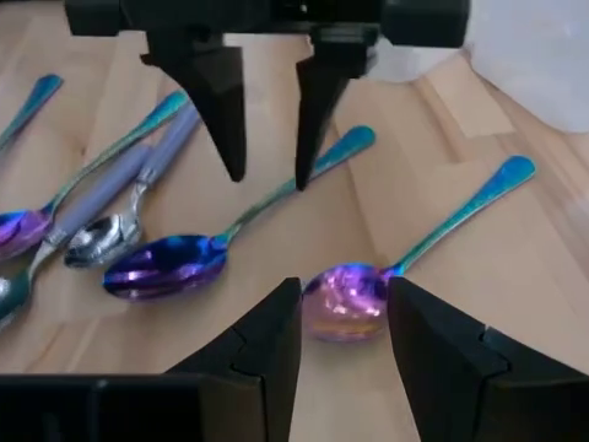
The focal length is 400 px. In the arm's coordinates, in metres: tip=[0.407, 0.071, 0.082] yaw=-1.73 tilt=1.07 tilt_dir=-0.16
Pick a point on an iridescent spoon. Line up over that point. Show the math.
Iridescent spoon: at (344, 298)
Spot straight below the gripper: (336, 405)
Gap right in the picture ≈ 0.003 m
Gap up in the picture ≈ 0.037 m
Picture right, in the arm's axes = (cos(yaw), sin(yaw)) = (cos(-1.73), sin(-1.73)) = (-0.159, -0.987)
Picture up, in the arm's axes = (-sin(yaw), cos(yaw)) = (0.987, -0.159)
Move = gap right × picture right + gap up × picture up = 0.003 × (-0.159, -0.987) + 0.037 × (0.987, -0.159) = (0.036, -0.009) m
Target = tip + move = (0.407, 0.071) + (0.036, -0.009) = (0.443, 0.062) m
Length of the move = √(0.036² + (-0.009)²) = 0.037 m
Lined up before the move (within 0.02 m)? 0.037 ≥ 0.02, so no
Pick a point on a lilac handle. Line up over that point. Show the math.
Lilac handle: at (82, 210)
Spot straight below the gripper: (336, 405)
Gap right in the picture ≈ -0.157 m
Gap up in the picture ≈ 0.113 m
Picture right, in the arm's axes = (cos(yaw), sin(yaw)) = (cos(-1.73), sin(-1.73)) = (-0.159, -0.987)
Picture up, in the arm's axes = (-sin(yaw), cos(yaw)) = (0.987, -0.159)
Move = gap right × picture right + gap up × picture up = -0.157 × (-0.159, -0.987) + 0.113 × (0.987, -0.159) = (0.136, 0.137) m
Target = tip + move = (0.407, 0.071) + (0.136, 0.137) = (0.543, 0.208) m
Length of the move = √(0.136² + 0.137²) = 0.193 m
Lined up before the move (within 0.02 m)? 0.193 ≥ 0.02, so no
